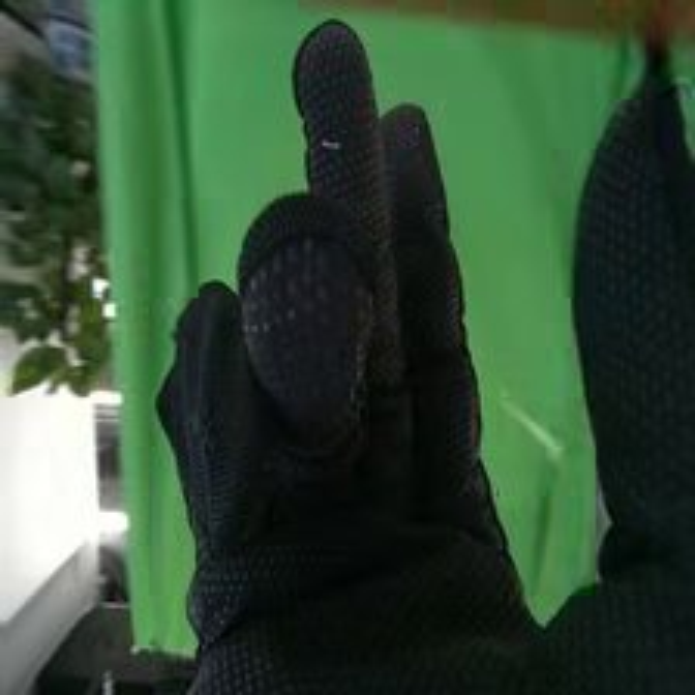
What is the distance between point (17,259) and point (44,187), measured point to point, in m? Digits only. 0.313
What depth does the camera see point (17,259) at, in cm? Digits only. 220.5
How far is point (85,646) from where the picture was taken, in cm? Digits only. 249.2
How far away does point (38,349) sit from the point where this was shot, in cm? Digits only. 227.4
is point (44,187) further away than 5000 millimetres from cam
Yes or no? No.
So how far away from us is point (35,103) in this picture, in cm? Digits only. 215.7
